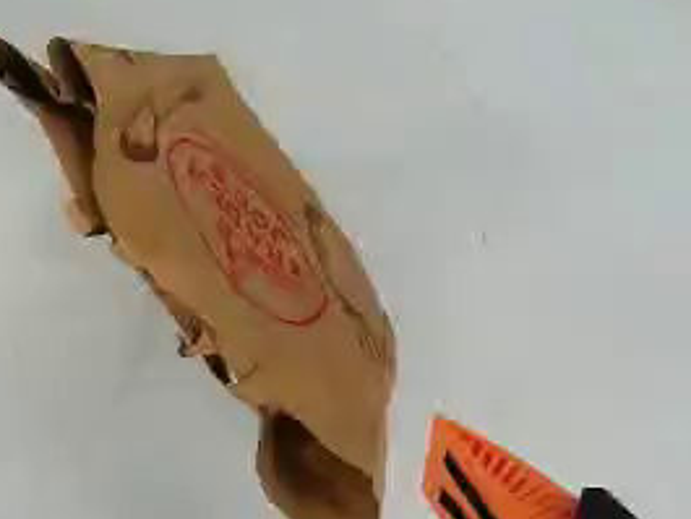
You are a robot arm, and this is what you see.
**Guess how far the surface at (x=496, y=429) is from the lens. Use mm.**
~783 mm

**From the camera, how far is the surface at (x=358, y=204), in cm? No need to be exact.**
~72 cm

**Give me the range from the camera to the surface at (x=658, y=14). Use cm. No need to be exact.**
~78 cm

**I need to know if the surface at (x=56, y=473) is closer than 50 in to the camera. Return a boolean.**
True

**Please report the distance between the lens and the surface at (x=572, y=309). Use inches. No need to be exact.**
~31 in

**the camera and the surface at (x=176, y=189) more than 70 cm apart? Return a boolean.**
False

